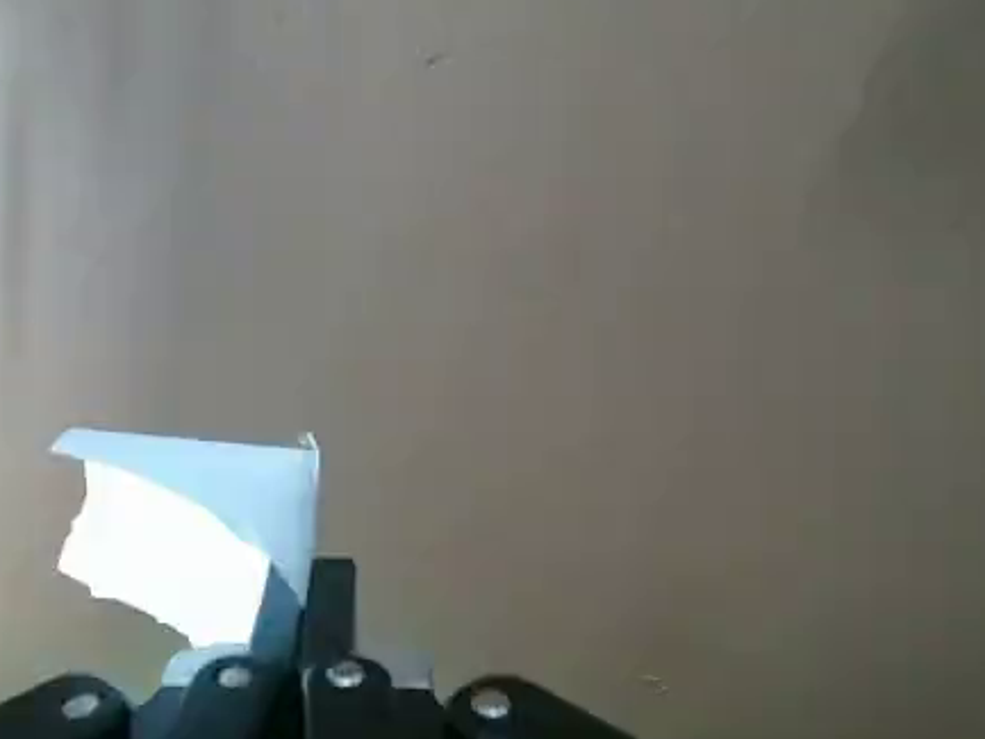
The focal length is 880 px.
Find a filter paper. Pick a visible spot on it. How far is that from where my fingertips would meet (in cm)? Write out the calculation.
Where the fingertips would meet: at (316, 598), depth ≈ 15.6 cm
Filter paper: at (192, 526), depth ≈ 18.0 cm
Forward = object depth - fingertip depth = 18.0 - 15.6 = 2.4 cm
Right of the fingertips ≈ -2.7 cm
Down from the fingertips ≈ -0.6 cm
Straight-line distance = √(forward² + right² + down²) = √(2.4² + (-2.7)² + (-0.6)²) = 3.7 cm
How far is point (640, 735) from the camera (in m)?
0.57
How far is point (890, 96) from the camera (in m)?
0.39
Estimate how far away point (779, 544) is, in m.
0.49
